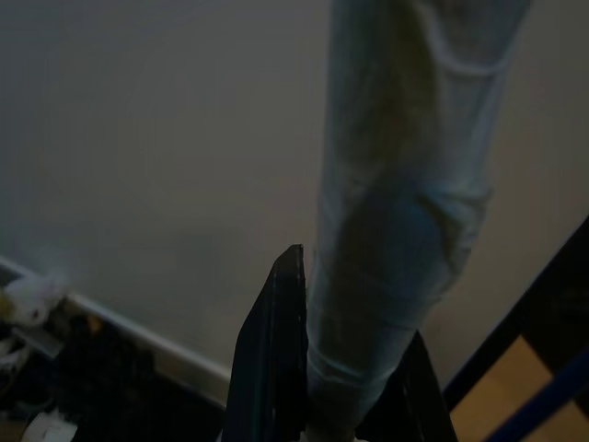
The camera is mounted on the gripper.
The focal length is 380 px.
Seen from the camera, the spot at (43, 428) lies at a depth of 68.3 cm.
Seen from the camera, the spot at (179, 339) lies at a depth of 81.3 cm.
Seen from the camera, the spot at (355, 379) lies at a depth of 6.1 cm.
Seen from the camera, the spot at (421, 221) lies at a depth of 5.5 cm.
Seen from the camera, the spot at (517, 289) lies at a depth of 55.6 cm.
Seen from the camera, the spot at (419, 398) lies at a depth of 6.4 cm.
